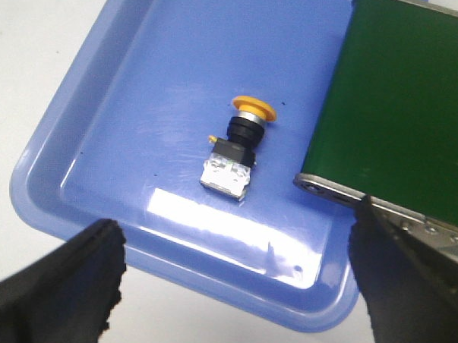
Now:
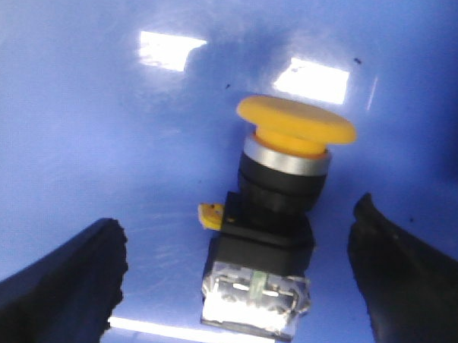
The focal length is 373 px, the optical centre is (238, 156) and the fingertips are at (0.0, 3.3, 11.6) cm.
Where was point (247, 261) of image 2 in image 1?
[225, 154]
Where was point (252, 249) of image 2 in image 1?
[228, 150]
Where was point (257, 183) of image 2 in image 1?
[236, 123]
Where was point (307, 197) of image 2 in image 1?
[256, 133]
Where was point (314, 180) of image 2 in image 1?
[259, 126]
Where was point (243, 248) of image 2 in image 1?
[225, 149]
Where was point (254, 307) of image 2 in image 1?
[225, 178]
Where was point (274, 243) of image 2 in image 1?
[238, 149]
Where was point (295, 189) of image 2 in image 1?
[251, 126]
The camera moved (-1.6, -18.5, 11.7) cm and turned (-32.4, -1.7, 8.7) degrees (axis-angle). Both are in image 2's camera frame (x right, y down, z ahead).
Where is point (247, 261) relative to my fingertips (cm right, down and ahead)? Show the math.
Match in image 1: (225, 154)
Lens distortion: small
Without the rotation = (225, 154) rotated by (32.4, 1.7, -8.7) degrees = (216, -81)
Parallax in y = -81 − 261 = -342 px
Pixels from centre = -81 − 156 = -237 px
Depth = (focal length × move down − pixels from centre × move ahead) / parallax = (373 × (-18.5) − (-237) × 11.7) / (-342) = (-6900.5 − (-2772.9)) / (-342) = -4127.6 / (-342) = 12.1 cm
Right of the camera = (x − centre x) × depth / focal length = (247 − 238) × 12.1 / 373 = 0.3 cm
Down from the camera = (y − centre y) × depth / focal length = (261 − 156) × 12.1 / 373 = 3.4 cm
From the fingertips = (right, down, depth) − fingertips = (0.3, 3.4, 12.1) − (0.0, 3.3, 11.6) = (0.3, 0.1, 0.5) cm
Between the fingers? yes
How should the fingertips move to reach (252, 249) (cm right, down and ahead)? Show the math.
Match in image 1: (228, 150)
Lens distortion: small
Without the rotation = (228, 150) rotated by (32.4, 1.7, -8.7) degrees = (219, -87)
Parallax in y = -87 − 249 = -336 px
Pixels from centre = -87 − 156 = -243 px
Depth = (focal length × move down − pixels from centre × move ahead) / parallax = (373 × (-18.5) − (-243) × 11.7) / (-336) = (-6900.5 − (-2843.1)) / (-336) = -4057.4 / (-336) = 12.1 cm
Right of the camera = (x − centre x) × depth / focal length = (252 − 238) × 12.1 / 373 = 0.5 cm
Down from the camera = (y − centre y) × depth / focal length = (249 − 156) × 12.1 / 373 = 3.0 cm
From the fingertips = (right, down, depth) − fingertips = (0.5, 3.0, 12.1) − (0.0, 3.3, 11.6) = (0.5, -0.3, 0.5) cm
Between the fingers? maybe
